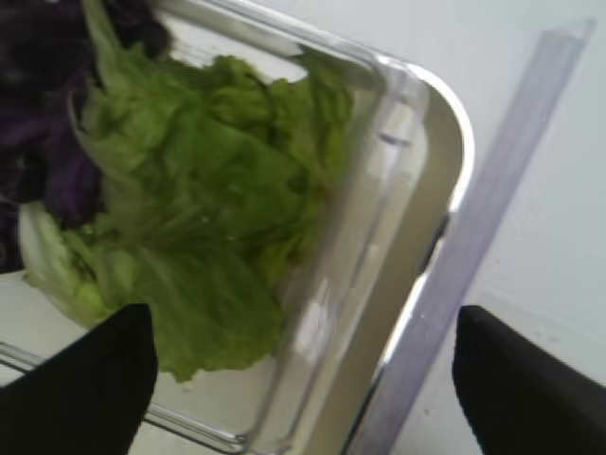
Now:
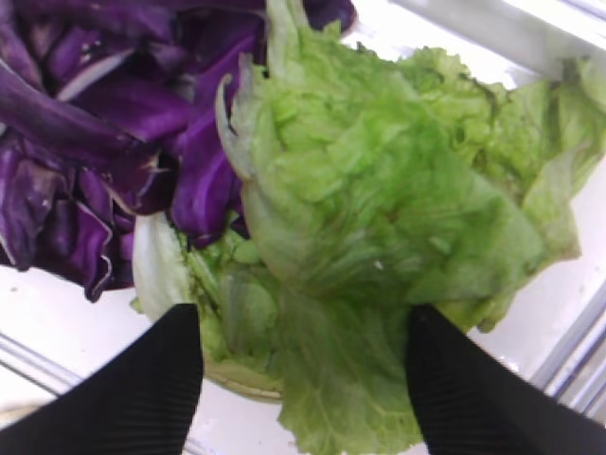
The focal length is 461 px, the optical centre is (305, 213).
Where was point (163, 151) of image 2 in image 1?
[30, 152]
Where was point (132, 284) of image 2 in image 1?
[23, 264]
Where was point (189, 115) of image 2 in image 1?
[50, 123]
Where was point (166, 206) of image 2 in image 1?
[40, 195]
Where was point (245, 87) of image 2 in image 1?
[88, 97]
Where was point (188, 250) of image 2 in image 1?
[64, 230]
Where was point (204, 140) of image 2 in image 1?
[65, 142]
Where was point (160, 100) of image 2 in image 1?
[24, 114]
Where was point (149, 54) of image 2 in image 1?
[5, 79]
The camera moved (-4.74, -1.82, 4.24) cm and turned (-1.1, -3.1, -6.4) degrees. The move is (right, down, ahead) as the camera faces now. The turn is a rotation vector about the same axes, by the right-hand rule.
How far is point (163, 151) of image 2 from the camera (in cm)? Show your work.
In image 1: (30, 152)
Lens distortion: small
Corrected for the turn = (30, 152) rotated by (1.1, 3.1, 6.4) degrees = (71, 117)
Parallax in x = 71 - 163 = -92 px
Pixels from centre = 71 - 305 = -234 px
Depth = (focal length × move right - pixels from centre × move ahead) / parallax = (461 × (-4.74) - (-234) × 4.24) / (-92) = (-2185.14 - (-992.16)) / (-92) = -1192.98 / (-92) = 13.0 cm
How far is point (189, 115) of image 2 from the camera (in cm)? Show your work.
In image 1: (50, 123)
Lens distortion: small
Corrected for the turn = (50, 123) rotated by (1.1, 3.1, 6.4) degrees = (92, 90)
Parallax in x = 92 - 189 = -97 px
Pixels from centre = 92 - 305 = -213 px
Depth = (focal length × move right - pixels from centre × move ahead) / parallax = (461 × (-4.74) - (-213) × 4.24) / (-97) = (-2185.14 - (-903.12)) / (-97) = -1282.02 / (-97) = 13.2 cm
